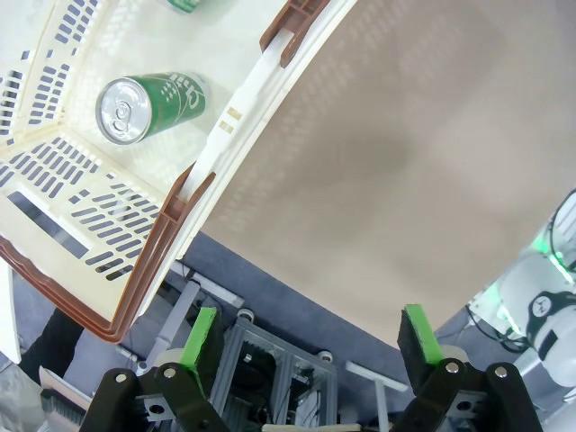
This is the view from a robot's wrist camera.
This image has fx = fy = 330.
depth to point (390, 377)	68.9 inches
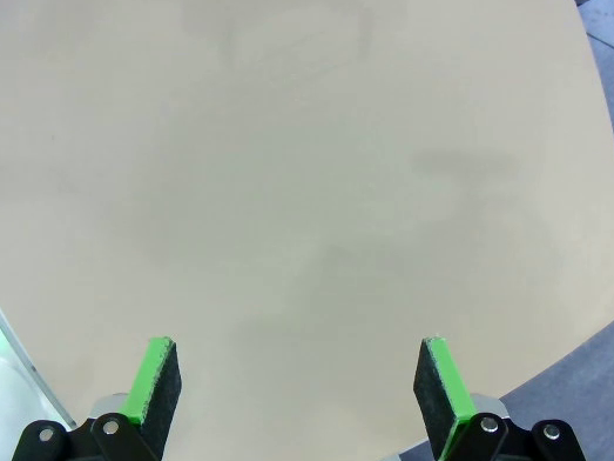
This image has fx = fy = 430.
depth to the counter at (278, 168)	12.2 inches
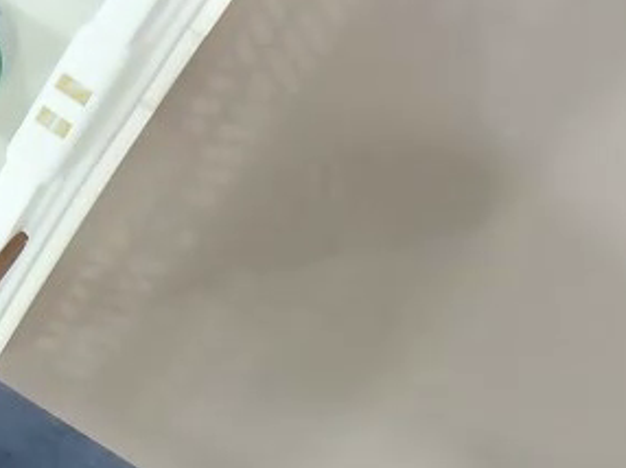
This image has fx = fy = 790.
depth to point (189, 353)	14.6 inches
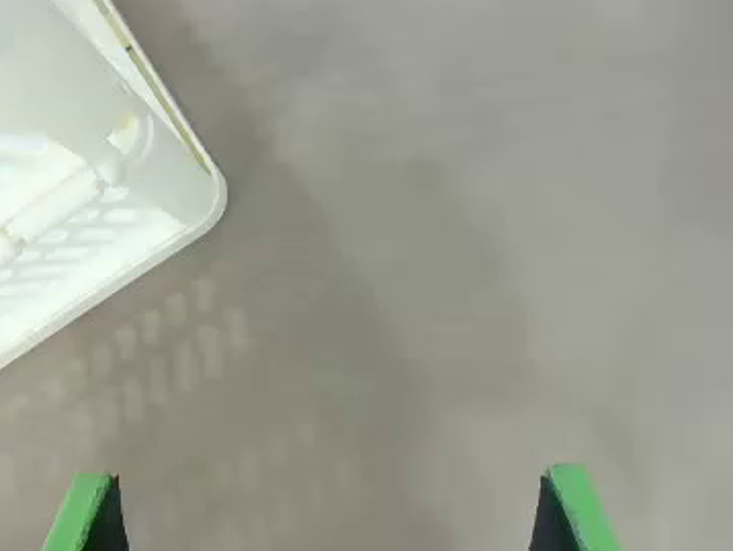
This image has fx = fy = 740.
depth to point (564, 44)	10.4 inches
